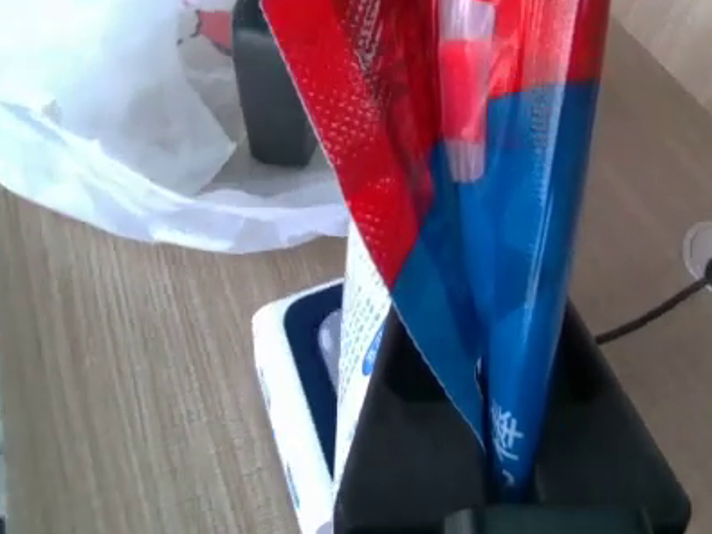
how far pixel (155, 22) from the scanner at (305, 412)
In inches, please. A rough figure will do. 11 inches
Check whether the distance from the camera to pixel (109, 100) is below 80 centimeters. Yes
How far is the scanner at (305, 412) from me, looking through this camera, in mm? 229 millimeters
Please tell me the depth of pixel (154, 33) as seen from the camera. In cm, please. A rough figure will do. 38 centimeters
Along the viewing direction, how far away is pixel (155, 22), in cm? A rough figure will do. 38 centimeters
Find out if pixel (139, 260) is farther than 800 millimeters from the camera No
